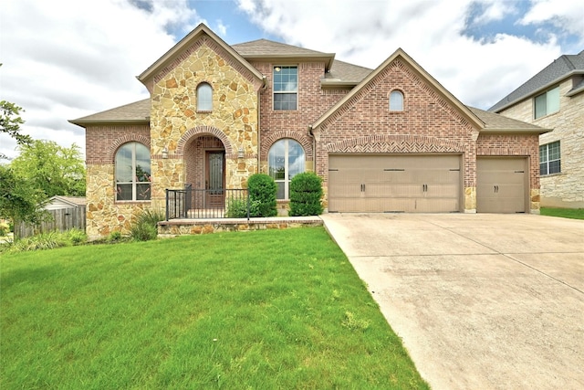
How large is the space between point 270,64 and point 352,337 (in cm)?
1167

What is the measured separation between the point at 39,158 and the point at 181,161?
26.2 metres

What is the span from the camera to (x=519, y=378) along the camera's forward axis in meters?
2.15

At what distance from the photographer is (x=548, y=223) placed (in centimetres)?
798

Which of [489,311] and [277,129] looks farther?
[277,129]

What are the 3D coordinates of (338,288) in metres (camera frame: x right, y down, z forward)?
(0.66, 1.33, 3.59)

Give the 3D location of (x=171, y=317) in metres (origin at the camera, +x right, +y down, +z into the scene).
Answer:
(-1.43, 1.45, 2.99)

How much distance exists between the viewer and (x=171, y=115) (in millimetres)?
10234

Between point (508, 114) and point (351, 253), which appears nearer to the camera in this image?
point (351, 253)

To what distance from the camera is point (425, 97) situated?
1034cm

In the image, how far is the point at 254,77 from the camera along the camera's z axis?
1034 cm

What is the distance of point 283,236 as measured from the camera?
22.1 ft

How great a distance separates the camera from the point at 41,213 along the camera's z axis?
4.86m

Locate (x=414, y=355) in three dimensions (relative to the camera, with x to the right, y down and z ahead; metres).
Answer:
(1.17, 1.53, 2.40)

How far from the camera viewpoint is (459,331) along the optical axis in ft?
9.06

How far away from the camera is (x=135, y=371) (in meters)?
2.19

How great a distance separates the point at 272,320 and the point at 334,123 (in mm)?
8871

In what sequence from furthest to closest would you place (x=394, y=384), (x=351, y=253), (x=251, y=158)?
(x=251, y=158), (x=351, y=253), (x=394, y=384)

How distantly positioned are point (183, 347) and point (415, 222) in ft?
24.5

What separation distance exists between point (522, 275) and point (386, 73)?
8815mm

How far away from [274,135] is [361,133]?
374cm

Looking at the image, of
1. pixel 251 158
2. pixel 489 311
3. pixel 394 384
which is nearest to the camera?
pixel 394 384

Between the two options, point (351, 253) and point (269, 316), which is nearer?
point (269, 316)
